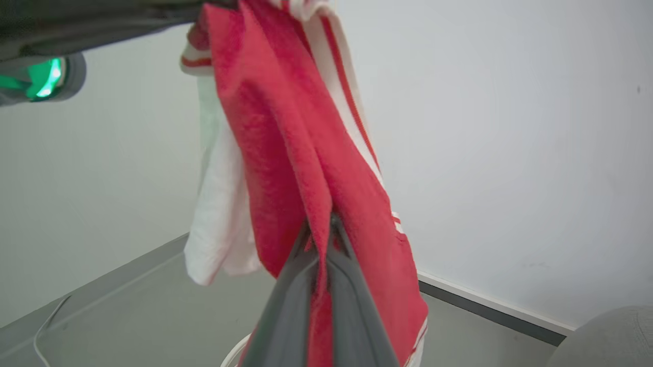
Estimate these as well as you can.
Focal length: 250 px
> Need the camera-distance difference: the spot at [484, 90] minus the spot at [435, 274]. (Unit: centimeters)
-23.3 centimeters.
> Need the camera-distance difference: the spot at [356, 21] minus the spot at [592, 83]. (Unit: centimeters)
18.4 centimeters.
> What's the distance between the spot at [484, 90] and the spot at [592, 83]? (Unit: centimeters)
17.5 centimeters.
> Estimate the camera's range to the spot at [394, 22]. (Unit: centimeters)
55.6 centimeters.
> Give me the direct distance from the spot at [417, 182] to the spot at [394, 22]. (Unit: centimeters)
38.3 centimeters.
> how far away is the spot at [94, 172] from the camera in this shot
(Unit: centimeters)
62.8 centimeters.
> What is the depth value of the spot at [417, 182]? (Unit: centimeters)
67.3 centimeters.
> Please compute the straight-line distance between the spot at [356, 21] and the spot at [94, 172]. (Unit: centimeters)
77.1 centimeters.
